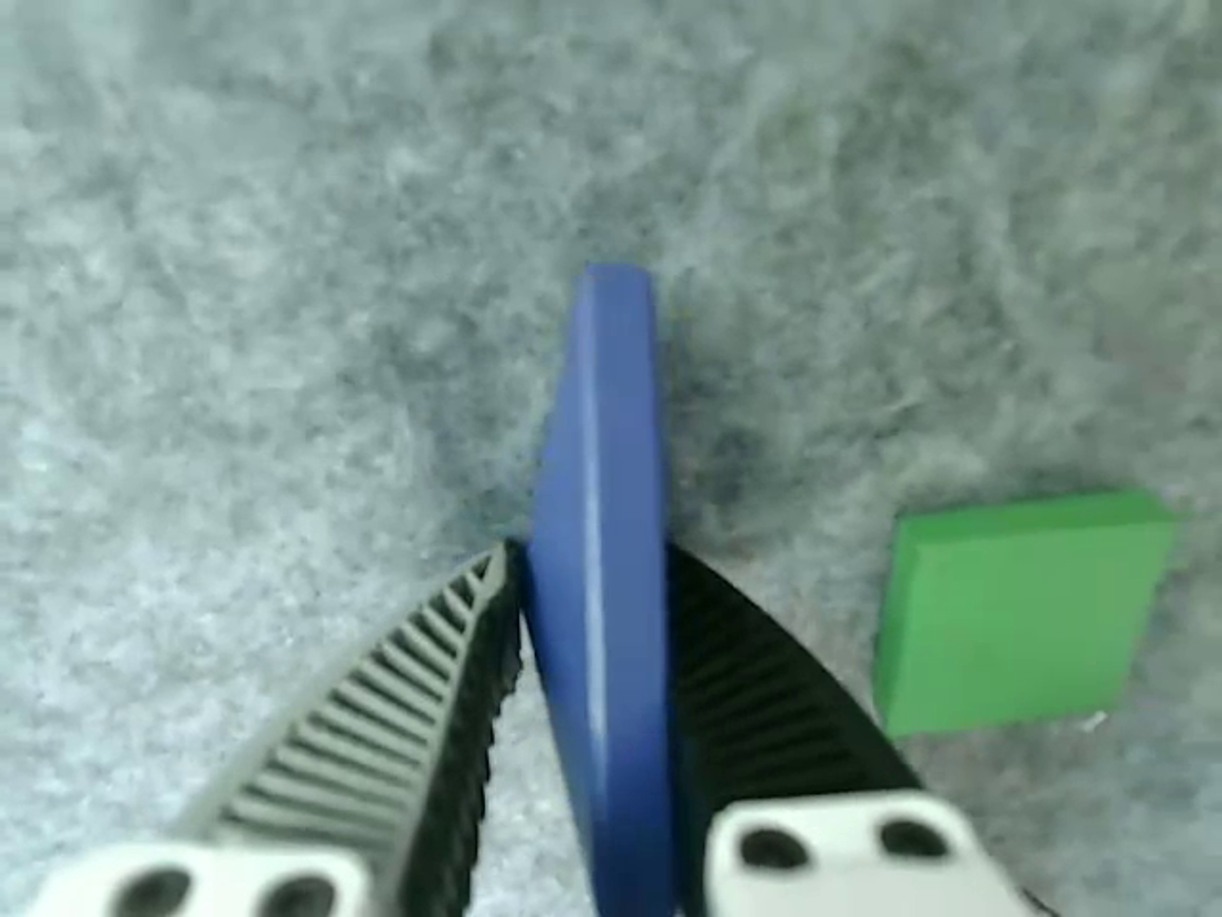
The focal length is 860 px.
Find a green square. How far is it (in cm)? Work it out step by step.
Location: (1022, 612)
Edge pixels: (881, 628), (1152, 596)
Apparent size = sqrt((1152 - 881)^2 + (628 - 596)^2) = 273 px
True size: about 3.6 cm
Distance = focal length * true size / apparent size = 860 * 3.6 / 273 = 11.3 cm
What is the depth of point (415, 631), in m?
0.103
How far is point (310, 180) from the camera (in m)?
0.089
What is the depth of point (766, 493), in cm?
11.3
